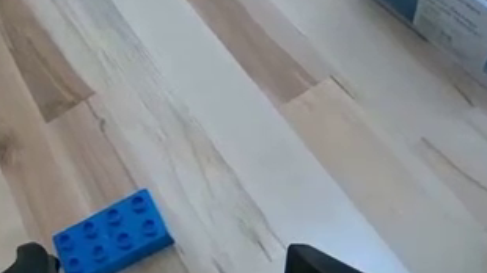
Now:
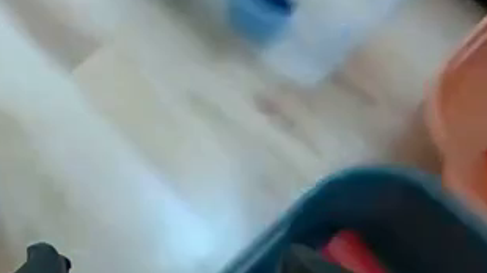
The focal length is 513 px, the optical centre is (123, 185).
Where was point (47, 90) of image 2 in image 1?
[255, 121]
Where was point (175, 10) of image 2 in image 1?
[412, 47]
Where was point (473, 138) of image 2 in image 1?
out of view
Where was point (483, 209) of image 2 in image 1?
out of view
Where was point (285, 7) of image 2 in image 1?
out of view
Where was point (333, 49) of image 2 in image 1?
out of view
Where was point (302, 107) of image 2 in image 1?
out of view
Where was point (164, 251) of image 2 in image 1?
out of view
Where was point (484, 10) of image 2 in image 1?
out of view
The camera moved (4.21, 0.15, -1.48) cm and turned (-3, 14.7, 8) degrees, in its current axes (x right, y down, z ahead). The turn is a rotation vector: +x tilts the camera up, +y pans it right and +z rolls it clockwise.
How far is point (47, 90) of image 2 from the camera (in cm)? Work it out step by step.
Match in image 1: (255, 121)
Lens distortion: small
Corrected for the turn = (255, 121) rotated by (3, -14.7, -8) degrees = (110, 87)
Parallax in x = 110 - 47 = 63 px
Pixels from centre = 110 - 123 = -13 px
Depth = (focal length * move right - pixels from centre * move ahead) / parallax = (513 * 4.21 - (-13) * (-1.48)) / 63 = (2159.73 - 19.24) / 63 = 2140.49 / 63 = 34.0 cm
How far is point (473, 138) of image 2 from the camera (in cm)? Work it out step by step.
Match in image 1: out of view, so can't triangulate
Estimated depth ~ 29.1 cm
